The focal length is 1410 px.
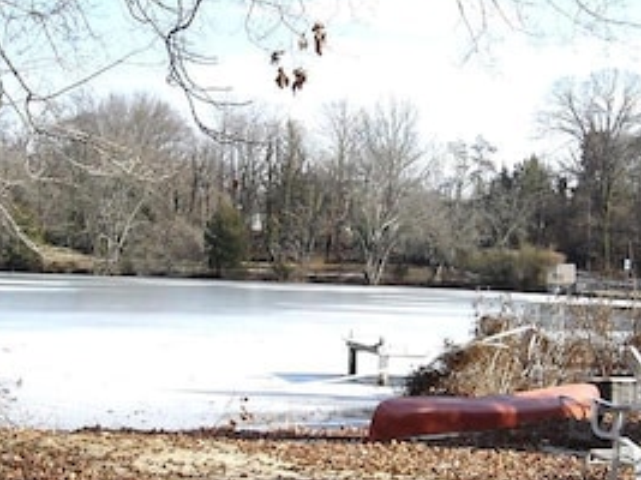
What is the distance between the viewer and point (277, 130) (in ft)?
30.7

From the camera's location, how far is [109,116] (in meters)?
8.94

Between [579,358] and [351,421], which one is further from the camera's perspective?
[579,358]

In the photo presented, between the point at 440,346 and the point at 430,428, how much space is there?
13090 mm

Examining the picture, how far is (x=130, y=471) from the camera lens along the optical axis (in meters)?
9.24

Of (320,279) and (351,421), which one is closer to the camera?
(351,421)

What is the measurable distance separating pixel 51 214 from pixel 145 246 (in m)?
46.6

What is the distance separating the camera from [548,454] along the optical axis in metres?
12.2

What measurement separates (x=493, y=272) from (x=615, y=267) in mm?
14374

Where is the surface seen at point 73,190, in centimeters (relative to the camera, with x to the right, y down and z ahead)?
(-165, -32, 951)

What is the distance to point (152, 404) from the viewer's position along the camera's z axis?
1838 cm

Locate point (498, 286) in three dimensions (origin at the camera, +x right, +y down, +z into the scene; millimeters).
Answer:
(7973, 2106, 63131)

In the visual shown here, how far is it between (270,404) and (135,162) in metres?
10.9

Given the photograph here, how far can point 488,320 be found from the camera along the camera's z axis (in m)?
21.9

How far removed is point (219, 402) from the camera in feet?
62.1

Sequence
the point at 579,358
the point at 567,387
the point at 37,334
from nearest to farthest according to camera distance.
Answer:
1. the point at 567,387
2. the point at 579,358
3. the point at 37,334

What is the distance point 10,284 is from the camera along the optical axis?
47115 millimetres

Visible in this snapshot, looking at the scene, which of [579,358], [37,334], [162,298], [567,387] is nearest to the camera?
[567,387]

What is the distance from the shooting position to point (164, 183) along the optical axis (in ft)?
31.6

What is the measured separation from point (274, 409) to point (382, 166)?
190 ft

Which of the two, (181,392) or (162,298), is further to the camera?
(162,298)

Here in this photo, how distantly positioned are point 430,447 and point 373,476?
108 inches

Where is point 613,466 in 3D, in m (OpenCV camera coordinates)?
(1.93, 1.50, 9.20)
